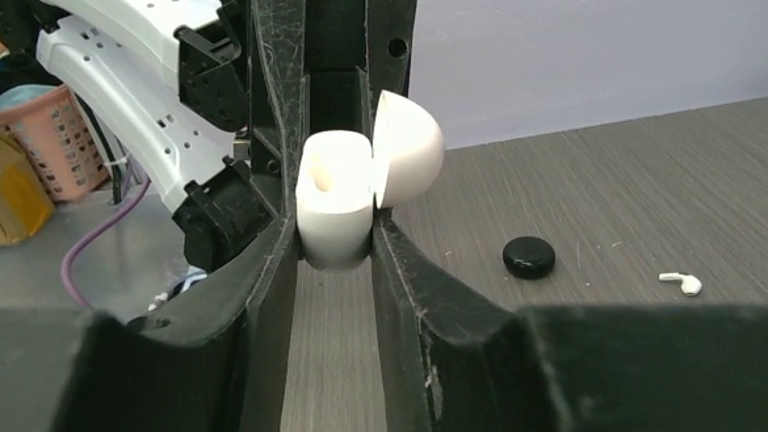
Question: Is the separation between the tiny white earbud and the tool tip below 0.2 m? Format: JSON
Answer: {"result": false}

